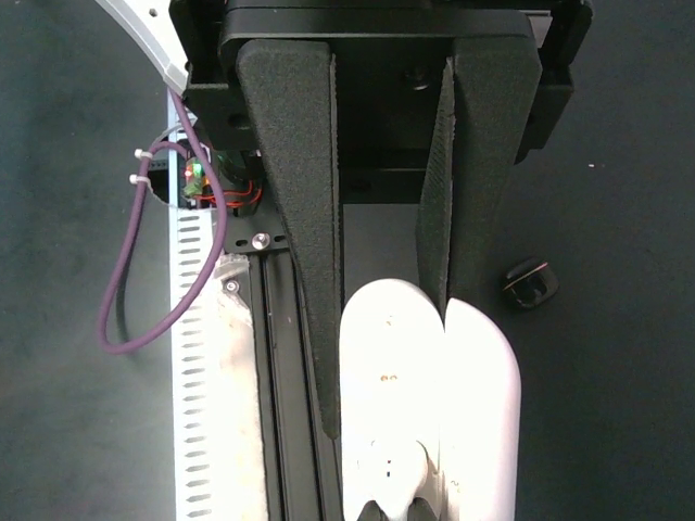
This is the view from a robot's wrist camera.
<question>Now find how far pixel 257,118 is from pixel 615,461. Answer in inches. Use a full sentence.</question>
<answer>The Euclidean distance from pixel 615,461 to pixel 257,118 measures 17.2 inches.</answer>
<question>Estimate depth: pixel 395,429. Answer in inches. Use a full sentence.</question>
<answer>The distance from the camera to pixel 395,429 is 4.3 inches.</answer>
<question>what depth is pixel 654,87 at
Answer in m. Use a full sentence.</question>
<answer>Pixel 654,87 sits 0.526 metres from the camera.</answer>
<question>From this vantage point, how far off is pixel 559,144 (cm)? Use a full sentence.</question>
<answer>The estimated depth of pixel 559,144 from the camera is 49.6 centimetres.</answer>
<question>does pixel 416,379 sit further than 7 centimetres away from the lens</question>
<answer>Yes</answer>
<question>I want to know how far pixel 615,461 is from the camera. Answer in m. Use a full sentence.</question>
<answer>Pixel 615,461 lies at roughly 0.390 metres from the camera.</answer>
